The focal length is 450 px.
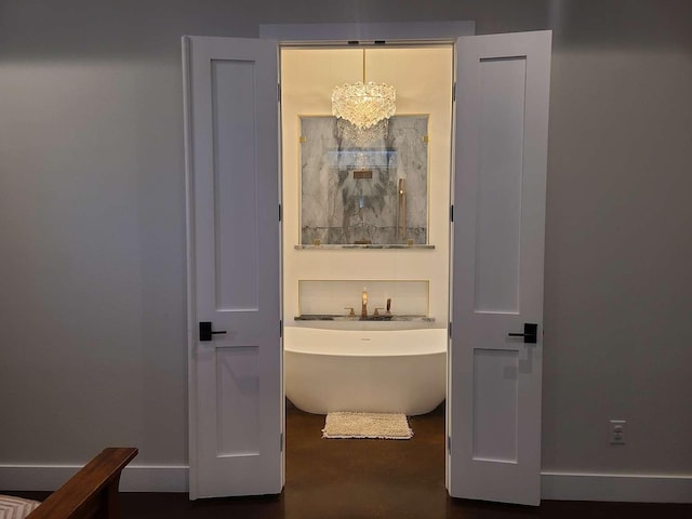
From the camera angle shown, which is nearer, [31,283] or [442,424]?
[31,283]

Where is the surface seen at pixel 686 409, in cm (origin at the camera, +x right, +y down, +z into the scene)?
(177, 78, 236)

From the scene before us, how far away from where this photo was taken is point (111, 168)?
2418mm

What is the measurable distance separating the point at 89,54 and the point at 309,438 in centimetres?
268

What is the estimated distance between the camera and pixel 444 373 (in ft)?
11.1

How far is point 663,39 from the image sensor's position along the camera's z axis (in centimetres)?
228

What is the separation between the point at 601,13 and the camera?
89.8 inches

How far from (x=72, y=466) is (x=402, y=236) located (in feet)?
9.67

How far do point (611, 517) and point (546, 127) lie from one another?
197 centimetres

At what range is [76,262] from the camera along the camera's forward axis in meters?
2.46

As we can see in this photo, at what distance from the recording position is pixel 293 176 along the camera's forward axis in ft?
13.6

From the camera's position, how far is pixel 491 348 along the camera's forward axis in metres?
2.29

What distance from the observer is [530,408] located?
7.41 ft

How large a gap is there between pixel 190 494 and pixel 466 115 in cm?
238

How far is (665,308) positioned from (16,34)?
3671 mm

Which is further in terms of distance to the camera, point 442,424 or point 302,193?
point 302,193

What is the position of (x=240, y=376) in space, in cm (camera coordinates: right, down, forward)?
(-55, 61, 234)

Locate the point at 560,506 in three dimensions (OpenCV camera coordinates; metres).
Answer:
(1.11, 1.28, 2.35)

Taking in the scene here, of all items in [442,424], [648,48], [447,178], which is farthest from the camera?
[447,178]

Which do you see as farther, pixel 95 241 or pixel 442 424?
pixel 442 424

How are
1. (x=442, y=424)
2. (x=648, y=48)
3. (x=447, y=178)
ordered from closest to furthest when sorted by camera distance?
(x=648, y=48) → (x=442, y=424) → (x=447, y=178)

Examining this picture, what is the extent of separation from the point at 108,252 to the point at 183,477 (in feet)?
4.23

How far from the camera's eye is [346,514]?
2270mm
